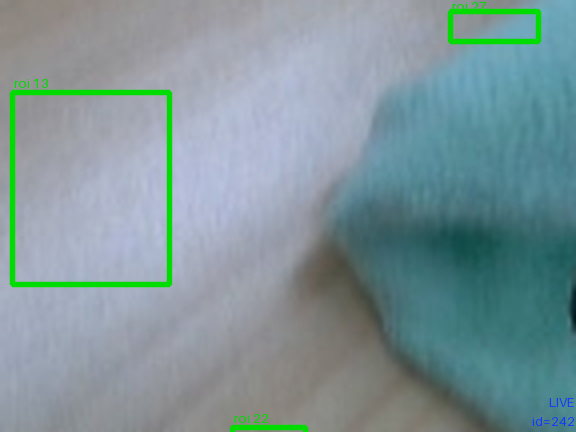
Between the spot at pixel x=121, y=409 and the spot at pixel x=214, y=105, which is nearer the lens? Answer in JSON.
{"value": "spot at pixel x=121, y=409"}

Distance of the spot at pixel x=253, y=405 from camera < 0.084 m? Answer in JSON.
{"value": false}

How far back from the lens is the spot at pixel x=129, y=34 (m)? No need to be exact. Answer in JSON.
{"value_m": 0.16}

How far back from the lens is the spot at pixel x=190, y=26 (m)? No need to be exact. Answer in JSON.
{"value_m": 0.17}

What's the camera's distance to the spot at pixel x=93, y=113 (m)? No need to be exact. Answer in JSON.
{"value_m": 0.15}

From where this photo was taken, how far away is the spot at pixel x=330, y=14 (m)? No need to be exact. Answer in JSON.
{"value_m": 0.18}

